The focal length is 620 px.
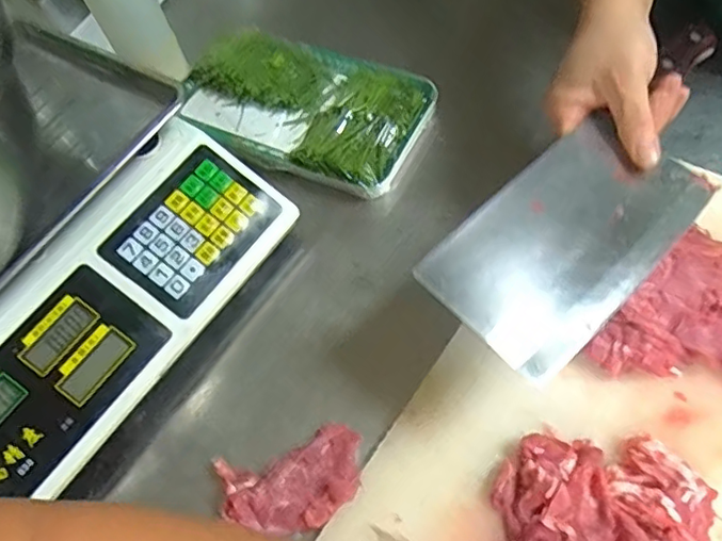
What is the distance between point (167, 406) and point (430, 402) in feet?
0.67

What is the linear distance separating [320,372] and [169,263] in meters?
0.14

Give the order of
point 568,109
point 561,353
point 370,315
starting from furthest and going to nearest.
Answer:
1. point 370,315
2. point 568,109
3. point 561,353

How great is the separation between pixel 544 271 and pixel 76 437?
33.3 centimetres

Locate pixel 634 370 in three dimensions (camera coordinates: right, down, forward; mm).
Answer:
(189, 69, 432)

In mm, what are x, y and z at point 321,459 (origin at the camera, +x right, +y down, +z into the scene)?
(-27, 127, 419)

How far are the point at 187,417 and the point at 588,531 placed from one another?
11.54 inches

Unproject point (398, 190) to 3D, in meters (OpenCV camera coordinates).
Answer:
(0.034, -0.074, 0.575)

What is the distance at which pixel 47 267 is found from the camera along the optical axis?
1.456 ft

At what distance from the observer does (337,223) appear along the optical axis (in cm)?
54.7

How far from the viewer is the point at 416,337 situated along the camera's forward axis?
47.1 cm

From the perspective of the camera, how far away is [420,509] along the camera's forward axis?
15.92 inches

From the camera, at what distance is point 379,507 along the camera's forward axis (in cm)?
40.7

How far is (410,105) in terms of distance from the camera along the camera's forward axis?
572mm

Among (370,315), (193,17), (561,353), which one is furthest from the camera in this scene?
(193,17)

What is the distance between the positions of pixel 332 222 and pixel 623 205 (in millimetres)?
245

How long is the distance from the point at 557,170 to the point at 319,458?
248 mm

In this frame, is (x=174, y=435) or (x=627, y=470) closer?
(x=627, y=470)

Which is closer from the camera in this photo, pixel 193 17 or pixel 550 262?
pixel 550 262

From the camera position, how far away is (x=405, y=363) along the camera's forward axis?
0.47 m

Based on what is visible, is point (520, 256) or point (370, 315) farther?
point (370, 315)

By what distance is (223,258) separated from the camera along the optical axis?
487 mm

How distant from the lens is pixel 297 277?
533mm
